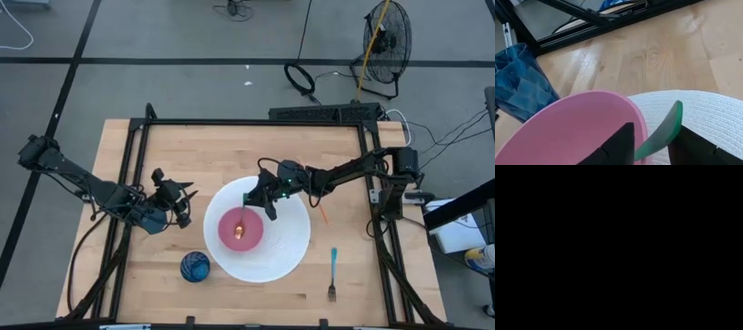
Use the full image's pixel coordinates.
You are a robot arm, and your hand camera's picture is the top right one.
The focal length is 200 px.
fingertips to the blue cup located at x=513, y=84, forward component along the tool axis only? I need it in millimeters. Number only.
151
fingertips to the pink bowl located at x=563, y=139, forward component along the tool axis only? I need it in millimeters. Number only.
94
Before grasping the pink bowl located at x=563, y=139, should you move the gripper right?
no
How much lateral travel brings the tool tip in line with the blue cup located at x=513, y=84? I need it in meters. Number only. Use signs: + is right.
-0.160
